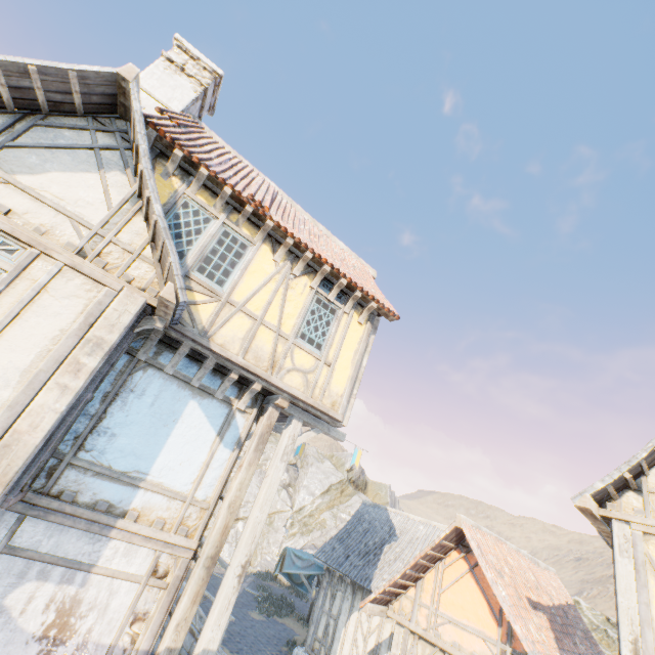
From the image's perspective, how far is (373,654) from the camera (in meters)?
11.5

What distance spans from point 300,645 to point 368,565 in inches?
209

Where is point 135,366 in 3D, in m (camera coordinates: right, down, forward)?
(-3.36, 0.69, 5.73)

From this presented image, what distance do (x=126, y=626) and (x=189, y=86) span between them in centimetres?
1183

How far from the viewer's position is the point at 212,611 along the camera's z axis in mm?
5535

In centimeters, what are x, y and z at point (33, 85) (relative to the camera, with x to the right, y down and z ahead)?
(-427, -351, 475)

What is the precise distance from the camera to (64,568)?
4.68 meters

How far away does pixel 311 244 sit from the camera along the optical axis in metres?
8.24

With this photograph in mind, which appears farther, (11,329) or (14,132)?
(14,132)

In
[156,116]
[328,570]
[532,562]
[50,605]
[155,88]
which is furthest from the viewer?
[328,570]

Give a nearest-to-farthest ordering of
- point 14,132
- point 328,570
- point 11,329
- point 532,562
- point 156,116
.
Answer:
point 11,329 < point 14,132 < point 156,116 < point 532,562 < point 328,570

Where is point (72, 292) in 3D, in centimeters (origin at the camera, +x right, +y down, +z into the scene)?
(-356, -49, 456)

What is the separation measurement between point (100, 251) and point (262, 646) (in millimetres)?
16096

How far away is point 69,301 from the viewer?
4516 millimetres

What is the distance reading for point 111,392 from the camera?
542 cm

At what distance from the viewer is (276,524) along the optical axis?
33.5 metres

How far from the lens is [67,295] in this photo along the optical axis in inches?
178

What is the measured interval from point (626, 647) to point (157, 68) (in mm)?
15843

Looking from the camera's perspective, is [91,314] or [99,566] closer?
[91,314]

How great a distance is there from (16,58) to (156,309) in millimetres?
3741

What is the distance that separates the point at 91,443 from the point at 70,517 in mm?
1018

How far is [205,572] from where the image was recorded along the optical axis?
5.47 m
